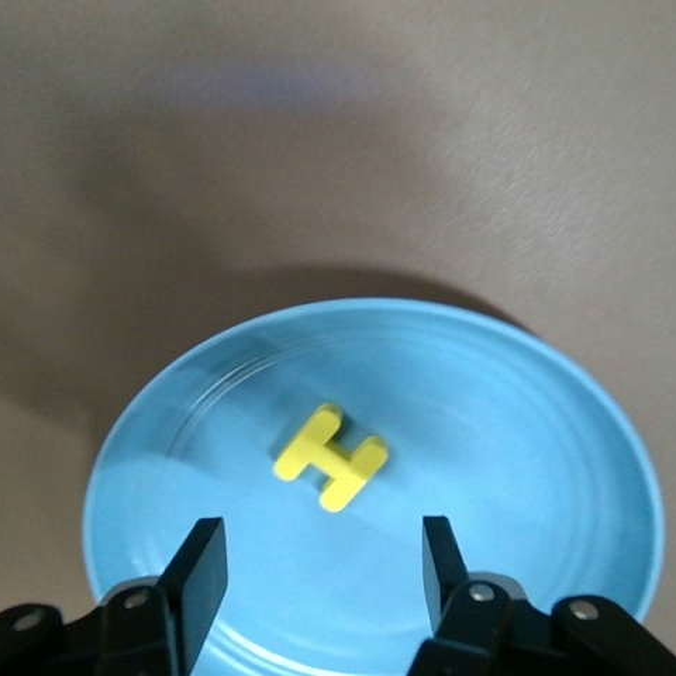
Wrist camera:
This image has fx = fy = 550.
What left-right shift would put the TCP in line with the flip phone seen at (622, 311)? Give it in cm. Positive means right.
No flip phone visible.
L/R offset to the blue plate seen at (540, 465) from the tips? Give it in cm. Use signs: + is right.
7.6
